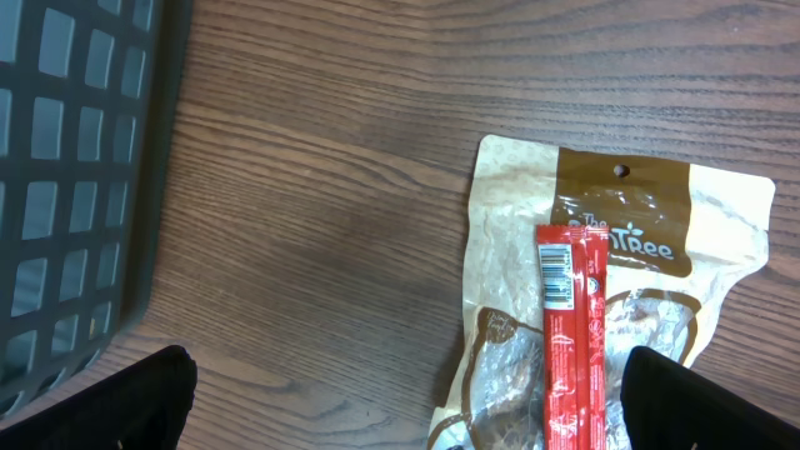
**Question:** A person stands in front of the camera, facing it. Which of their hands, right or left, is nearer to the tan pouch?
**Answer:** left

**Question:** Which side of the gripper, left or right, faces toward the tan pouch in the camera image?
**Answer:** right

